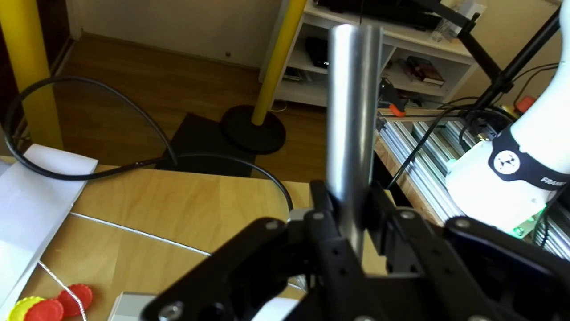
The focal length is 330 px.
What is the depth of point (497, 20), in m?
1.90
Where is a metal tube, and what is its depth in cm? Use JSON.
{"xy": [354, 106], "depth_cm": 13.3}
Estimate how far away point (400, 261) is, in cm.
11.5
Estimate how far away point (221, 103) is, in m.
1.74
